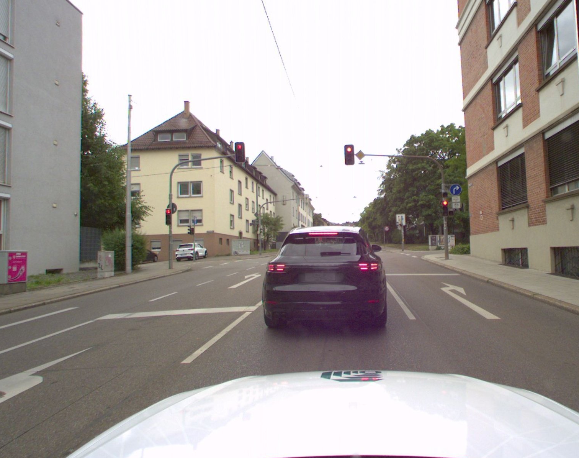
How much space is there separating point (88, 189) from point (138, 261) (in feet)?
15.7

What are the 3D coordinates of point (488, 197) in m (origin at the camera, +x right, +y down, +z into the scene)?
(9.20, -1.43, 15.86)

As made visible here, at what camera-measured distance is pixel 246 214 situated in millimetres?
50370

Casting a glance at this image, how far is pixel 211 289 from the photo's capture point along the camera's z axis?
1168 cm

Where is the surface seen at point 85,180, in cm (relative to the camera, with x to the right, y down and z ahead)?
(-1016, -243, 2088)

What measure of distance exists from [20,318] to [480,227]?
17.3m

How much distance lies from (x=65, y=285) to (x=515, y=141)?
56.6ft

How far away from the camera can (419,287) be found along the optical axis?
9.84 meters

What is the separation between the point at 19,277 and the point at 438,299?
12.6 metres

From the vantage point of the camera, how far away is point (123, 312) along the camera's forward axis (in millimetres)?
8815

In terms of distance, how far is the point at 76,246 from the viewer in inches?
767

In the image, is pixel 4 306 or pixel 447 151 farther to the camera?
pixel 447 151

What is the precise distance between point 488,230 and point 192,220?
30.2 metres

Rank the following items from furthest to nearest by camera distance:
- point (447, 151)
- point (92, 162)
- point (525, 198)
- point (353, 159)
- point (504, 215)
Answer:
point (447, 151), point (92, 162), point (353, 159), point (504, 215), point (525, 198)

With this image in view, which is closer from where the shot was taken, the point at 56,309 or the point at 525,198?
the point at 56,309

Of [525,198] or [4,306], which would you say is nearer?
[4,306]

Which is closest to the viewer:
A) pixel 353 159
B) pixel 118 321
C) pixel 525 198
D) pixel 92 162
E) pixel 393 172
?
pixel 118 321

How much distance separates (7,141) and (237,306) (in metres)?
13.4

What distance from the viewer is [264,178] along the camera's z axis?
65852mm

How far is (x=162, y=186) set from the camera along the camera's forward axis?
40284 millimetres

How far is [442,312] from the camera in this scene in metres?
6.61

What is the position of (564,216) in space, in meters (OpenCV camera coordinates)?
(8.18, -0.37, 9.90)

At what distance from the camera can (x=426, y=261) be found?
18.6 metres
